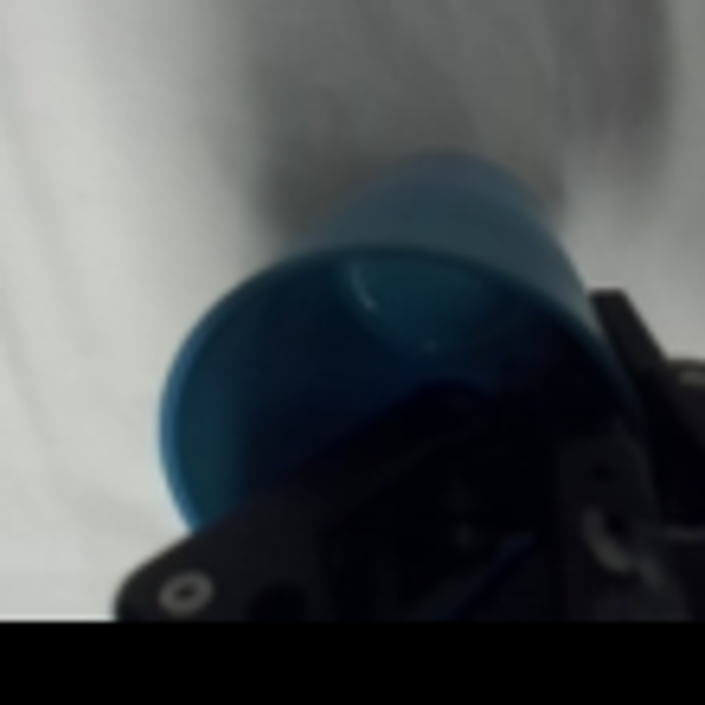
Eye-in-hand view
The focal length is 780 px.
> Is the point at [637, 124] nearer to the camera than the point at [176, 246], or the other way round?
The point at [637, 124]
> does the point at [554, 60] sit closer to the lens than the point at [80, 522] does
Yes
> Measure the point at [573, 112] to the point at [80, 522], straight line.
18.9cm
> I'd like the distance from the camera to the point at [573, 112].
18.2cm
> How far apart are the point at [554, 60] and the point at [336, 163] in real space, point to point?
6.1cm
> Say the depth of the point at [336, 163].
19.6cm
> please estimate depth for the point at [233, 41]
18.4cm
